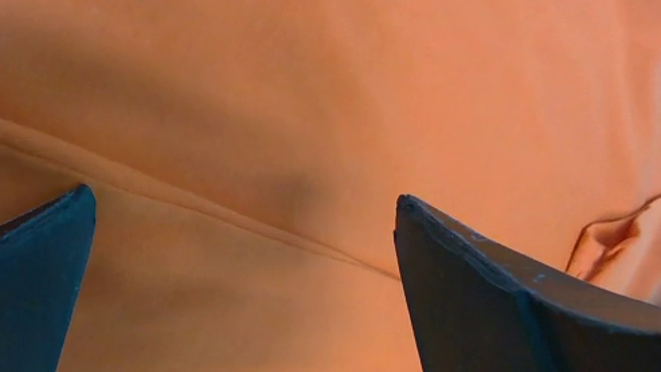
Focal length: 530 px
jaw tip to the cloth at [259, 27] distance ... 6.2 cm
